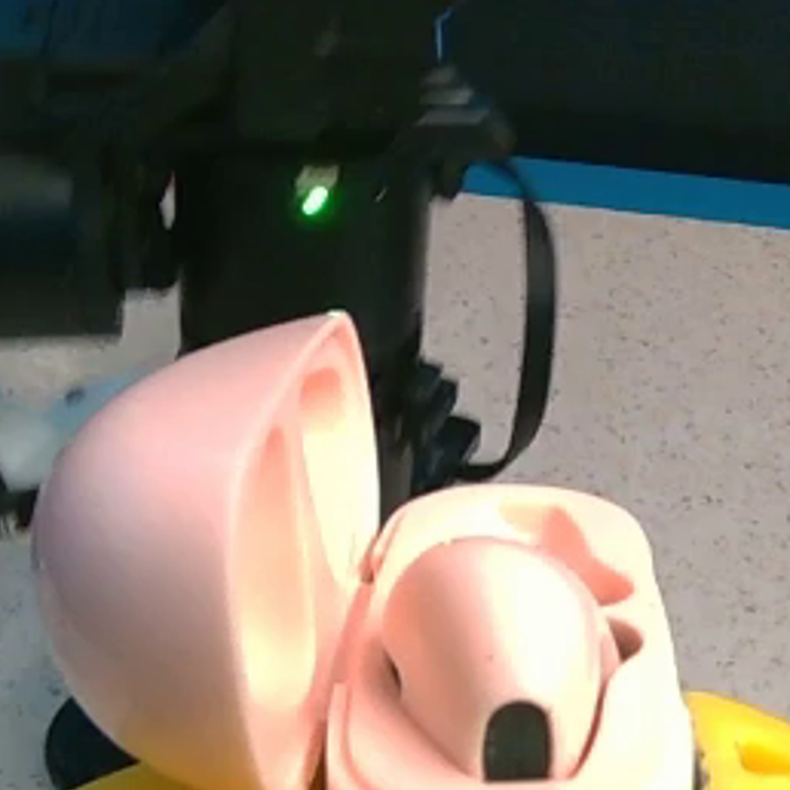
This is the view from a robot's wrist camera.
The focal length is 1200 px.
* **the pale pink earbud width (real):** 0.5 inches
